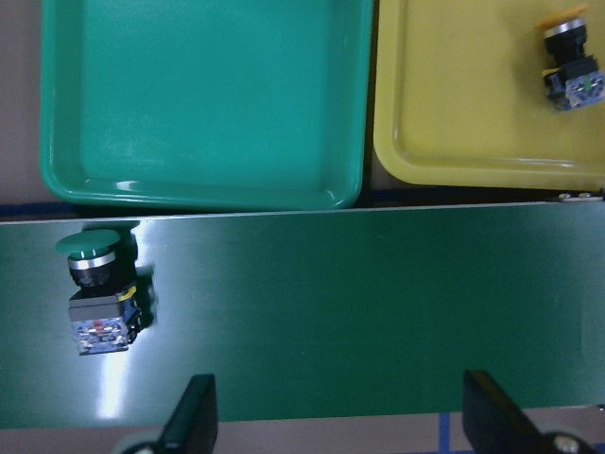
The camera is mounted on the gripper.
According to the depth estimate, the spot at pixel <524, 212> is 303 millimeters from the camera.
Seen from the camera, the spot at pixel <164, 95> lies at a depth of 359 millimeters.
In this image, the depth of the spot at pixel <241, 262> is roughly 306 millimeters.
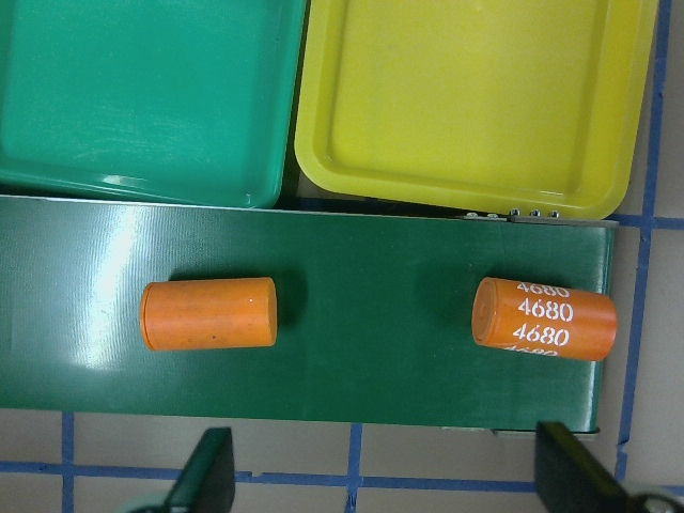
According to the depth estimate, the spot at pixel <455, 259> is 349 millimeters from the camera.
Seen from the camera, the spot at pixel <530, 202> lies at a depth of 391 millimeters.
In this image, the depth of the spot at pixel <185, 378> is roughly 351 millimeters.
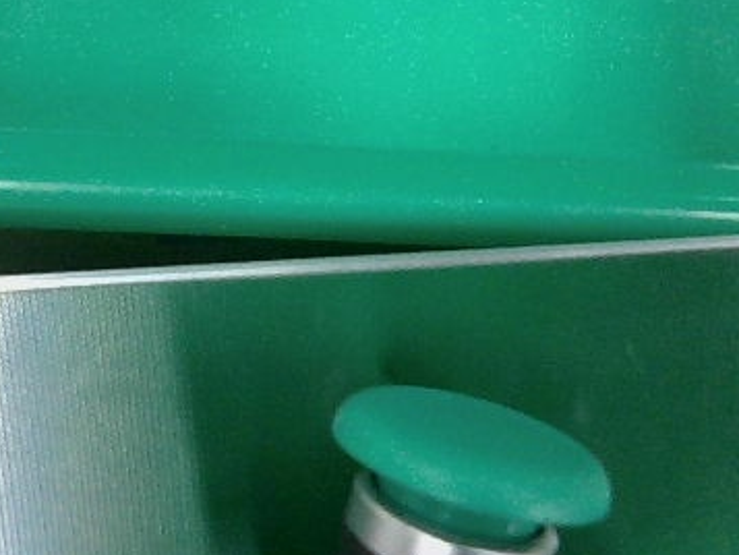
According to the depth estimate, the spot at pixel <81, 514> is 153 millimeters from the camera.
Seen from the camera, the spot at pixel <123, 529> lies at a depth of 154 millimeters.
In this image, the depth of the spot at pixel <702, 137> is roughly 226 millimeters.
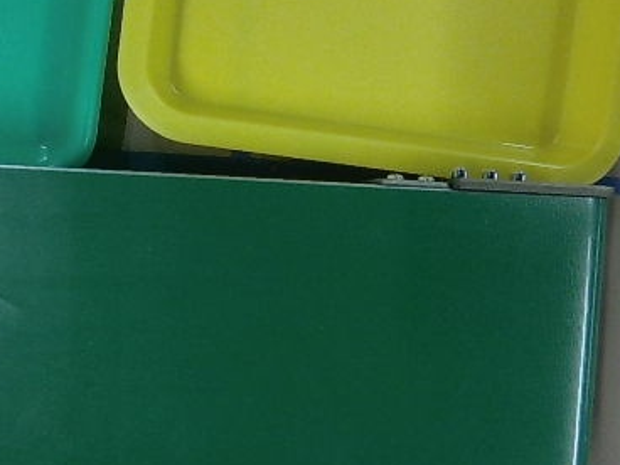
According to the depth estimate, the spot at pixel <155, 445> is 344 millimeters from the camera.
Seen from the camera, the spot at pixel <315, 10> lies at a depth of 414 millimeters.
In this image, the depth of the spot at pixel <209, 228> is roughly 345 millimeters.
